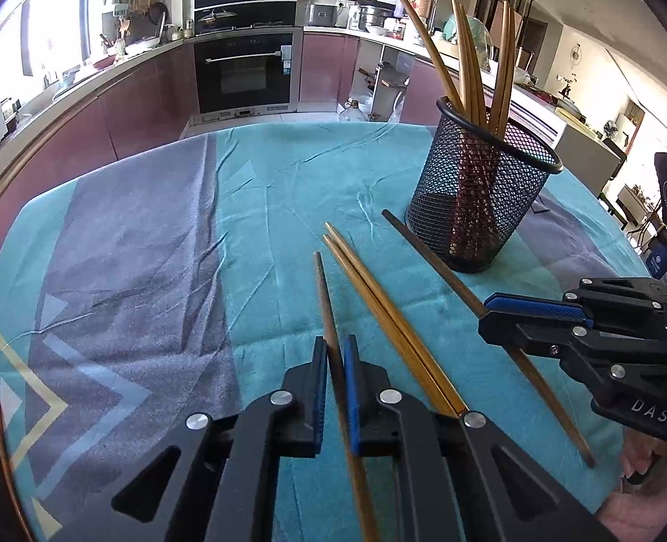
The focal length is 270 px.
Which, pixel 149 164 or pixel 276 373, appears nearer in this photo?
pixel 276 373

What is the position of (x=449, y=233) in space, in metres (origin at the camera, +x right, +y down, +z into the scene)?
(0.075, -0.024, 0.165)

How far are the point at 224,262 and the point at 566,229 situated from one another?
360 mm

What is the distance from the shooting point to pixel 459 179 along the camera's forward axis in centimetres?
14.0

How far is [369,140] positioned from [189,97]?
7.125 ft

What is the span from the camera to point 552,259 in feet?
0.659

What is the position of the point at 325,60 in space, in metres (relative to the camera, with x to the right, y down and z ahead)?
(-0.061, -1.689, 1.716)

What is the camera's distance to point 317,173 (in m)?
0.226

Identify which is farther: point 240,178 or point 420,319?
point 240,178

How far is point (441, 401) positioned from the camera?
118 millimetres

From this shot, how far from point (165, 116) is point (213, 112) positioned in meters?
0.705

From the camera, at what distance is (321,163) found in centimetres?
23.6

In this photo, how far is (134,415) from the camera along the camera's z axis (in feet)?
0.316

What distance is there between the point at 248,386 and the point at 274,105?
2.374 meters

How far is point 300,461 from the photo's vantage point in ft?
0.326

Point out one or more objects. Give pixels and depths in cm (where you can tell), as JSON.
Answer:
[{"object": "black mesh holder", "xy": [482, 201]}, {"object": "brown chopstick", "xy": [324, 294], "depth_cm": 15.1}, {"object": "oven", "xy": [241, 72], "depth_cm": 162.6}]

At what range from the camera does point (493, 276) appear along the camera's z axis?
0.180m

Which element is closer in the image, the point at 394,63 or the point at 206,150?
the point at 206,150
